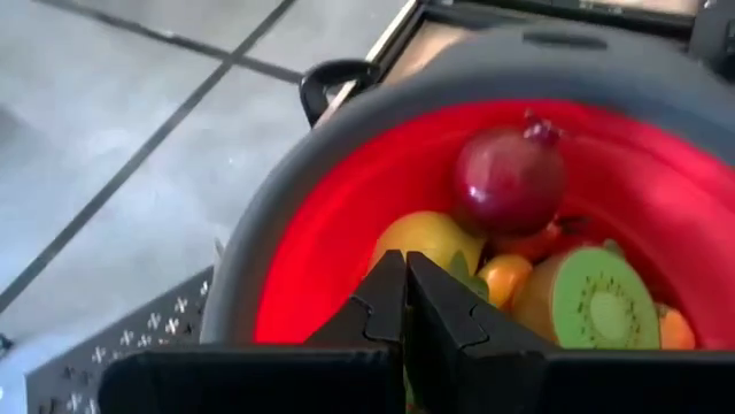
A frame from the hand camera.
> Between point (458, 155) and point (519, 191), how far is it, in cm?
3.3 cm
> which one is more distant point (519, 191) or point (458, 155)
point (458, 155)
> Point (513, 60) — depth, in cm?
14.6 cm
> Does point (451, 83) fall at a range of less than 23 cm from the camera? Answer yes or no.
yes
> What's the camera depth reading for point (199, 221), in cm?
140.3 cm
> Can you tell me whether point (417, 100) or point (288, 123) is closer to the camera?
point (417, 100)
